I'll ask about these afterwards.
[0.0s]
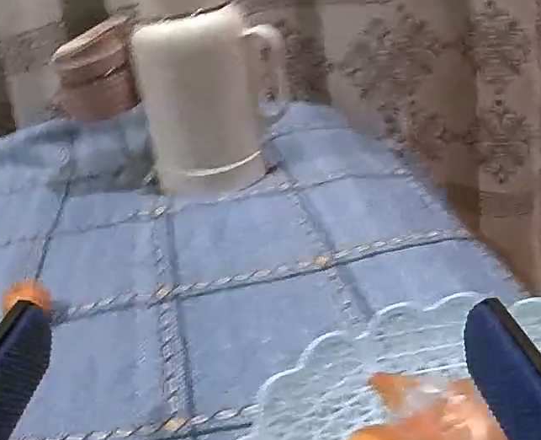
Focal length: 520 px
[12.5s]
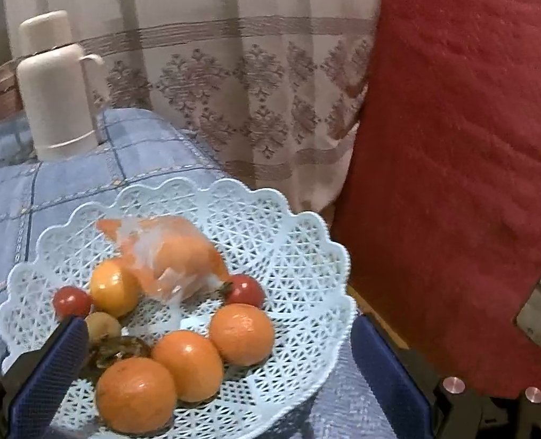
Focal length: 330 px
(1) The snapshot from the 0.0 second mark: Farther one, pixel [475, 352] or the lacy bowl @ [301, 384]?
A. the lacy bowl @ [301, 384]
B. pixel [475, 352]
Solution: A
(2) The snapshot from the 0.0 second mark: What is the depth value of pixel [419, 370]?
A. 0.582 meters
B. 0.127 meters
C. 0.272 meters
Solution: C
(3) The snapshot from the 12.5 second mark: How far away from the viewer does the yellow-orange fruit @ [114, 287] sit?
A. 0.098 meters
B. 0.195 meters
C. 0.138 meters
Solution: B
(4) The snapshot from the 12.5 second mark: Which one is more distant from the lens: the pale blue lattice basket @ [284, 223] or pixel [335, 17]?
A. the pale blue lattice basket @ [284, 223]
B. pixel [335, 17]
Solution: B
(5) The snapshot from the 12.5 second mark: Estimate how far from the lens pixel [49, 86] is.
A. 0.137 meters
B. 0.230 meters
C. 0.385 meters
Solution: C
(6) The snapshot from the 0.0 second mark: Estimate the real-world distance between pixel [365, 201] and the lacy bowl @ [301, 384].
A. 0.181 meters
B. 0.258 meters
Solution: B
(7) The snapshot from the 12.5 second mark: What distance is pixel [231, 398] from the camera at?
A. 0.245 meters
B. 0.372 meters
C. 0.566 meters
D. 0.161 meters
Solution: D
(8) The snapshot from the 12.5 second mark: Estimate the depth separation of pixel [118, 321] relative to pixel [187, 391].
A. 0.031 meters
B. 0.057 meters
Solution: B
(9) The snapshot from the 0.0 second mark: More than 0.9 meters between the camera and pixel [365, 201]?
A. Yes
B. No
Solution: B
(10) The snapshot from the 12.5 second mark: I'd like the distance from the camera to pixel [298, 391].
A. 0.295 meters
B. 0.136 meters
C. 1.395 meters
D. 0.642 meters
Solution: B
